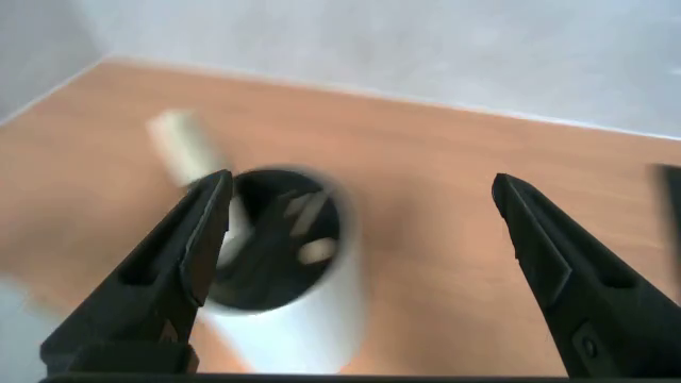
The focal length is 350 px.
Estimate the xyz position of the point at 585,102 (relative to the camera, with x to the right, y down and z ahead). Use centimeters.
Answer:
(41.6, -15.0, 58.0)

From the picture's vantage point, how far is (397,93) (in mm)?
701

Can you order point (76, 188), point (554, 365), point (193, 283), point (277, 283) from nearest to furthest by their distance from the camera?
point (193, 283) < point (277, 283) < point (554, 365) < point (76, 188)

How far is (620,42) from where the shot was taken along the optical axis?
1.645ft

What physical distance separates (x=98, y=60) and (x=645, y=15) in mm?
1191

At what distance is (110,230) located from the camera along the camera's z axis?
598 mm

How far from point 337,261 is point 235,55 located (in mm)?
674

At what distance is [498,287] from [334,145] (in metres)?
0.39

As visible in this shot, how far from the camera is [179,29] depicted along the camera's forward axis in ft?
2.62

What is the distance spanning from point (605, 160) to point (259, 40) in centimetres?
69.3

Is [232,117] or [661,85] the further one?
[232,117]

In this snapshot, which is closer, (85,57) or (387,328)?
(387,328)

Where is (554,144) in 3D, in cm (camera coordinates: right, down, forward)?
(38.0, -8.4, 60.7)

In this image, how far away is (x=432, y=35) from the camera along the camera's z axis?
1.945ft

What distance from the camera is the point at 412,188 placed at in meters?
0.59

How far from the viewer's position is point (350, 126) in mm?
719

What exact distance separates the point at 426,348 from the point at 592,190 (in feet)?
1.24

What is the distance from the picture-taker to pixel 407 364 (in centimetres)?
39.5

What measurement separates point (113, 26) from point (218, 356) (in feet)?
2.89

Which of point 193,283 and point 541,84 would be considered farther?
point 541,84

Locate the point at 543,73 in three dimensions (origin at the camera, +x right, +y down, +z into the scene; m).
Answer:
(0.339, -0.195, 0.572)

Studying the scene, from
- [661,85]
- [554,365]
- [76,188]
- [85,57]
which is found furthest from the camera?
[85,57]

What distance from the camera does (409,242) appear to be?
51.5 cm
